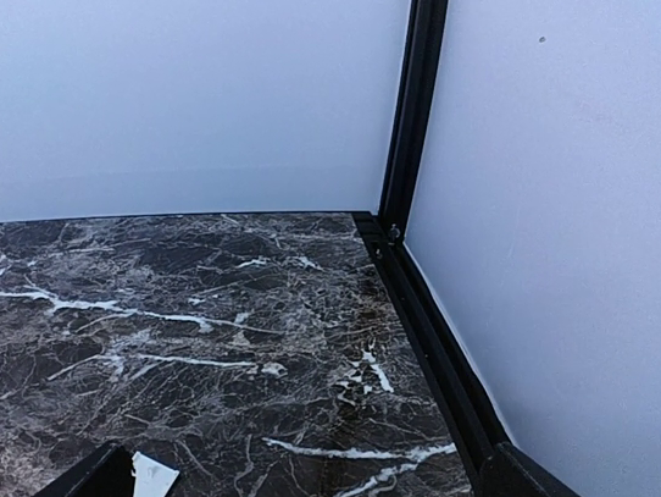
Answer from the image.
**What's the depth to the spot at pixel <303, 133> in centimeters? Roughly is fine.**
45

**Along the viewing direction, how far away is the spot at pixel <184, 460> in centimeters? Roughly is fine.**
21

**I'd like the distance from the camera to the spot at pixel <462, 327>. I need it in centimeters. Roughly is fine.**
36

